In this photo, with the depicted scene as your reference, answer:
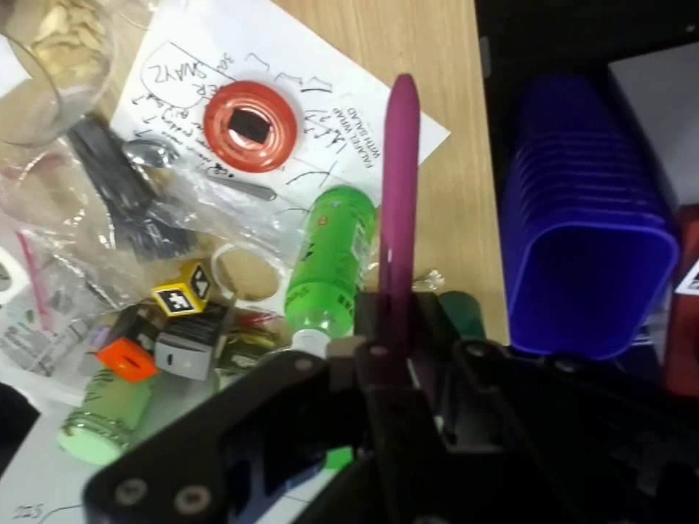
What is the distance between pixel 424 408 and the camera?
100 millimetres

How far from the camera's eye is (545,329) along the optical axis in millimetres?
1077

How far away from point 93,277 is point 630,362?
1.013m

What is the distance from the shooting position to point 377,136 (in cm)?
53.1

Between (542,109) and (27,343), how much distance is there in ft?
3.529

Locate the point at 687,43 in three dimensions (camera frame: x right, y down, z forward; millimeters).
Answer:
(732, -476, 1232)

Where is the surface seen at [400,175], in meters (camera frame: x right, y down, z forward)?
(0.014, -0.025, 0.155)

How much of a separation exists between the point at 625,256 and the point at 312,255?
2.354 feet

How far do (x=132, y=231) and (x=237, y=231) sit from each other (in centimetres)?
12.1

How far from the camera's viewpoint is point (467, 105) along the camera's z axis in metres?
0.499

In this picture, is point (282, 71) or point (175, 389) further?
point (175, 389)

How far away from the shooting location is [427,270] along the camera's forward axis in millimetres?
644

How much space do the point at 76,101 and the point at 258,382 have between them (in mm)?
347

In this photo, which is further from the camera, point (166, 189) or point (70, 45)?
point (166, 189)

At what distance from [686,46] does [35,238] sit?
1.315 metres

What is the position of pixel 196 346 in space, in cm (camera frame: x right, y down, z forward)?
(-19.7, 10.8, 67.1)

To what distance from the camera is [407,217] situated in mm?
158

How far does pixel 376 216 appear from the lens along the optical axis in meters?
0.594

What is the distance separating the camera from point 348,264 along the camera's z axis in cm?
48.3

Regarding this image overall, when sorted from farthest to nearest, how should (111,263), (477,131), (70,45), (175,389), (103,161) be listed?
1. (175,389)
2. (111,263)
3. (103,161)
4. (477,131)
5. (70,45)

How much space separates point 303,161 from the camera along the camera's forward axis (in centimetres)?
56.3

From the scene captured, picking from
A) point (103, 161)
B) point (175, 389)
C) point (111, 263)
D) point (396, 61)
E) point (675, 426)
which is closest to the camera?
point (675, 426)

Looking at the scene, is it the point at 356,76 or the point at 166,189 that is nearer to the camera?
the point at 356,76
